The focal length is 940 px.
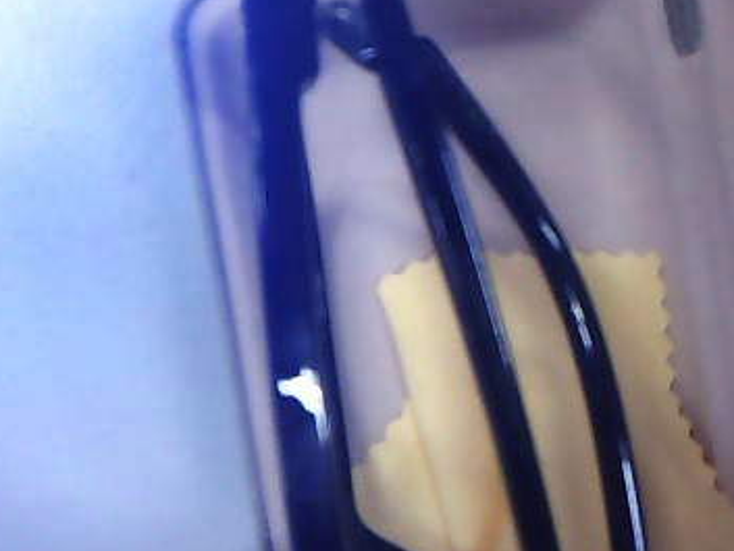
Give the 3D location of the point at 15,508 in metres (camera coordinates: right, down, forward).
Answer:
(-0.047, 0.031, 0.136)

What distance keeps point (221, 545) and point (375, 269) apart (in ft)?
0.146

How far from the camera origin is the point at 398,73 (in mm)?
127

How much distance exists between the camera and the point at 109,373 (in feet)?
0.449

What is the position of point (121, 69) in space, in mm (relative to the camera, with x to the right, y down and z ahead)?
(-35, -29, 138)

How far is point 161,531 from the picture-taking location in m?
0.136

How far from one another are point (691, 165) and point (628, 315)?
0.022 meters

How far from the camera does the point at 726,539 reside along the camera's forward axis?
124 mm

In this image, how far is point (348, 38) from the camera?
0.129 m

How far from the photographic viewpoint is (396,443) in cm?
12.7

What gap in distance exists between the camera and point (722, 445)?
4.91 inches

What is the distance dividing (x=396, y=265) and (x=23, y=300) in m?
0.052

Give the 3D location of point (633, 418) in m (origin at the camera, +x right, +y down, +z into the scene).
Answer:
(0.036, 0.020, 0.127)

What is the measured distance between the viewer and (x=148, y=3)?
0.456 ft

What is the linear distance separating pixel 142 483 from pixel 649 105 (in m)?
0.088

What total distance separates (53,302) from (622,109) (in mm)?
84

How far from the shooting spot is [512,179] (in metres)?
0.127

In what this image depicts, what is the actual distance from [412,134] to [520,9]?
0.081 feet
